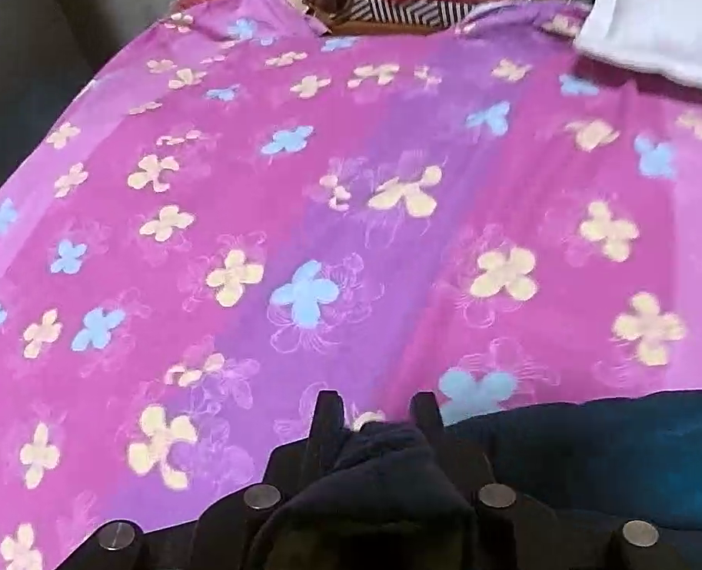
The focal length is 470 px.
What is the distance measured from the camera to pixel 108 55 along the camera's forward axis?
3.951 feet

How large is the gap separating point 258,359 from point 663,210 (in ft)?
0.835

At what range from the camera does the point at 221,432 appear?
219 millimetres

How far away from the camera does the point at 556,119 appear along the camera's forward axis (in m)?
0.311

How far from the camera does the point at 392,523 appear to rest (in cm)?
6.8

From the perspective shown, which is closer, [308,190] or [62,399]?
[62,399]

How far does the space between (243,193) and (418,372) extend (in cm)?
18.7

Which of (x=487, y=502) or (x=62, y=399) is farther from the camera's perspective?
(x=62, y=399)

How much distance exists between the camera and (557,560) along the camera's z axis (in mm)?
59

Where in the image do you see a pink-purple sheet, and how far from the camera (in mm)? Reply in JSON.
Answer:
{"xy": [221, 193], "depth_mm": 333}

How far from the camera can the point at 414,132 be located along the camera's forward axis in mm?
329

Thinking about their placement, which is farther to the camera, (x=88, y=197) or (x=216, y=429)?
(x=88, y=197)

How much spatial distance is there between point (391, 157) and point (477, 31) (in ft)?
0.848

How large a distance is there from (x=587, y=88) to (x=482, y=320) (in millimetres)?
243

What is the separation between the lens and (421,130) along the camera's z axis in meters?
0.329

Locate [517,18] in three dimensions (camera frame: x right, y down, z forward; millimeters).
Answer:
(181, -298, 444)

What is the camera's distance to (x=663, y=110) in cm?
29.8

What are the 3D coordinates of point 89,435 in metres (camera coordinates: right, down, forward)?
(-0.150, 0.085, 0.232)
